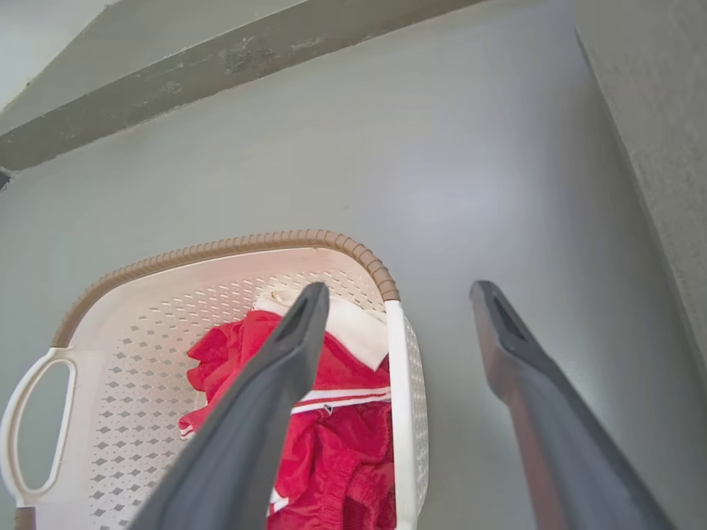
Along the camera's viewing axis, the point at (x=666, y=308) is 25.3 centimeters out.
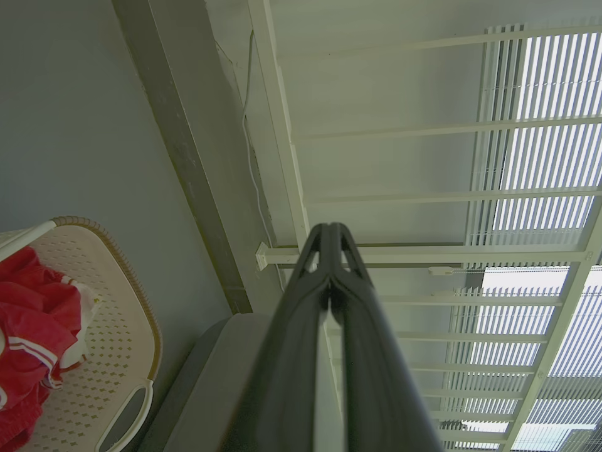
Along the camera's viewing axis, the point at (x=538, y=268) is 97.3 centimeters out.
